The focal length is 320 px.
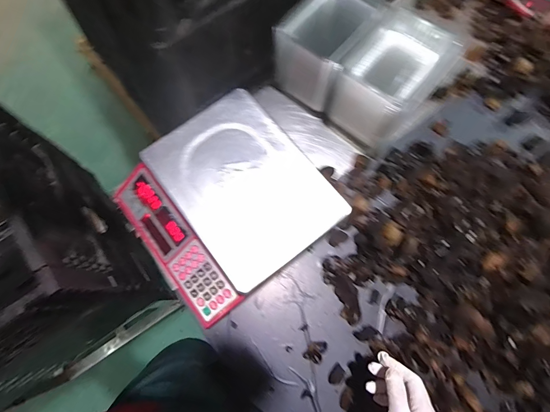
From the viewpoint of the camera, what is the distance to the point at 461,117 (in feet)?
2.27

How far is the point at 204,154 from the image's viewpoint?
524 mm

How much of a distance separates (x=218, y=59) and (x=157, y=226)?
0.31 m

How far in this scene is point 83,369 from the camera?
3.628 ft

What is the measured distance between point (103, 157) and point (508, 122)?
1.62m

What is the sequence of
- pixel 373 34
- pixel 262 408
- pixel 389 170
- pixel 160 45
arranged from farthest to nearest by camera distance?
pixel 389 170
pixel 373 34
pixel 262 408
pixel 160 45

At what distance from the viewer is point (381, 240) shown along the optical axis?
1.878 ft

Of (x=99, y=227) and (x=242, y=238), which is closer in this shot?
(x=242, y=238)

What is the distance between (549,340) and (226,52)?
2.250ft

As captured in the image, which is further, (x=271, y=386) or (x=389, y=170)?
(x=389, y=170)

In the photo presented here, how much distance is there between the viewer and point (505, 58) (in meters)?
0.72

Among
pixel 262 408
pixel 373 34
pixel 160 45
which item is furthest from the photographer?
pixel 373 34

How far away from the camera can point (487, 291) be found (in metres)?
0.53

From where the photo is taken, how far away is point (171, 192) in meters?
0.51

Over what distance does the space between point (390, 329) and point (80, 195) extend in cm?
63.8

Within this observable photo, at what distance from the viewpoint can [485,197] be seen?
56.6cm

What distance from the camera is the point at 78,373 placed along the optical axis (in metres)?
1.10

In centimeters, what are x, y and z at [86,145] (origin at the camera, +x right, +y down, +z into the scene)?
(-96.4, -31.0, 153.1)

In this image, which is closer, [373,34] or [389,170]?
[373,34]

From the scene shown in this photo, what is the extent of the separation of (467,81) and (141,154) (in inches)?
26.96

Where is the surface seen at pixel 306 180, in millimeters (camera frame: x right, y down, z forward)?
(49, -43, 529)

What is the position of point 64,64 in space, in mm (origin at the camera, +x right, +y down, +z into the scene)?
(-1071, -720, 1513)

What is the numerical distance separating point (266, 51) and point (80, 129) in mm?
1358
